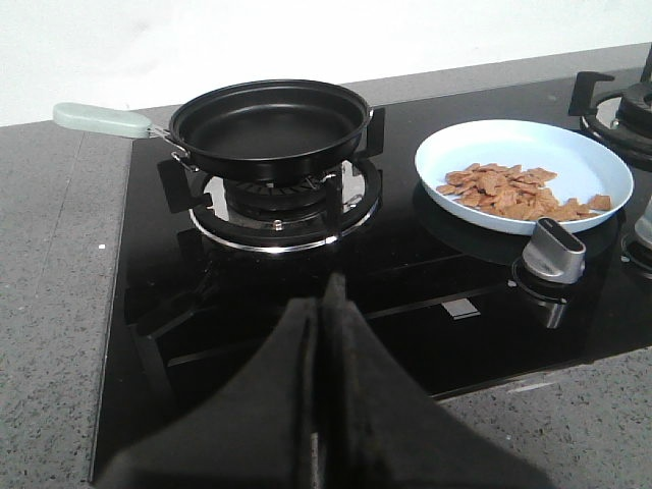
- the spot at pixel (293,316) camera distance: 11.0 centimetres
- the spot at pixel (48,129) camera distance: 62.2 centimetres
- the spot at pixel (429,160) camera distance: 48.5 centimetres
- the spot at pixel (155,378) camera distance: 31.3 centimetres
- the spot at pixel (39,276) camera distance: 40.2 centimetres
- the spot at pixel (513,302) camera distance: 35.4 centimetres
